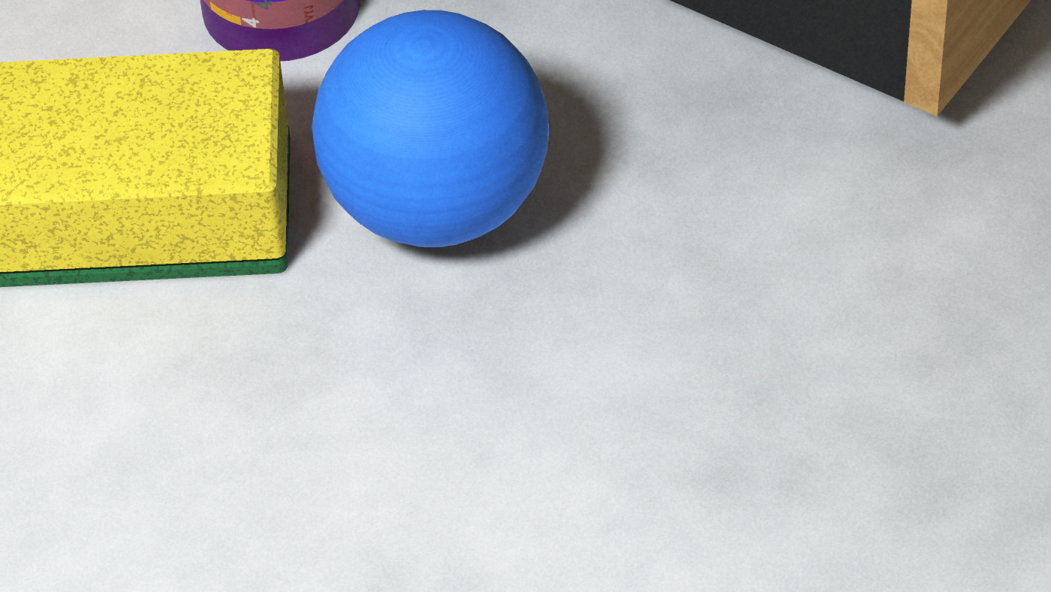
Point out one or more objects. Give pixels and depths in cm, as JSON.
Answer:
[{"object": "ball", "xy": [430, 128], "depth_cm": 93.3}]

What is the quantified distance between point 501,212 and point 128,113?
12.0 cm

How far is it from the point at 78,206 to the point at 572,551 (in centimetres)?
18.5

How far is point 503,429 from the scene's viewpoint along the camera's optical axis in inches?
36.92

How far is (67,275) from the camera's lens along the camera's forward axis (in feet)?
3.208

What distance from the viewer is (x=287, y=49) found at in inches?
40.92

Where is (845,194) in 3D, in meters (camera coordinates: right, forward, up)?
(0.101, 0.995, 0.032)

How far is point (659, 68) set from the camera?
1035mm

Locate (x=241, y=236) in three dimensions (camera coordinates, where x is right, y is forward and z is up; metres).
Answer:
(-0.087, 0.967, 0.018)

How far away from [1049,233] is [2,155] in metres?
0.324

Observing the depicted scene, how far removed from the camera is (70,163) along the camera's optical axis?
96.0 centimetres

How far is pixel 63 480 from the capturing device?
93.1 centimetres

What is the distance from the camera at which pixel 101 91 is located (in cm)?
98.0

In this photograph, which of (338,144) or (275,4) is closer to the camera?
(338,144)

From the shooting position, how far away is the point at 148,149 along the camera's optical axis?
96.3 centimetres

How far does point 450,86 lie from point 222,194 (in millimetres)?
78
